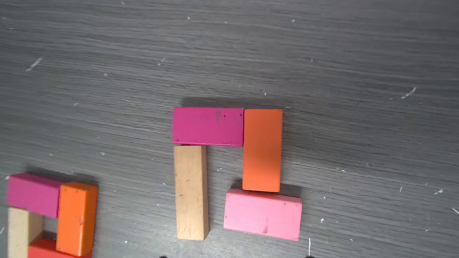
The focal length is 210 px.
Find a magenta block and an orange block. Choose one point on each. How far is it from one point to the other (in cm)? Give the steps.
Magenta block: at (208, 125), depth ≈ 16.8 cm
Orange block: at (262, 148), depth ≈ 16.1 cm
Offset in the image plane ≈ 4.6 cm
Depth offset = 16.8 - 16.1 = 0.7 cm
Total distance = √(offset in the image plane² + depth offset²) = √(4.6² + 0.7²) = 4.7 cm
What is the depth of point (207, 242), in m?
0.188
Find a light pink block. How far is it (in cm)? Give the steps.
Pixel: (263, 216)
Edge pixels: (225, 207), (301, 220)
Span in the image = √((301 - 225)² + (220 - 207)²) = 77 px
True span ≈ 6.0 cm
Distance from the camera = focal length · true span / span in the image = 210 · 6.0 / 77 = 16.4 cm
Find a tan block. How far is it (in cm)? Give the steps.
Pixel: (192, 192)
Edge pixels: (175, 193), (207, 192)
Span in the image = √((207 - 175)² + (193 - 192)²) = 32 px
True span ≈ 2.7 cm
Distance from the camera = focal length · true span / span in the image = 210 · 2.7 / 32 = 17.7 cm
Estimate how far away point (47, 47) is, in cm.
20.6
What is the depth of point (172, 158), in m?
0.190
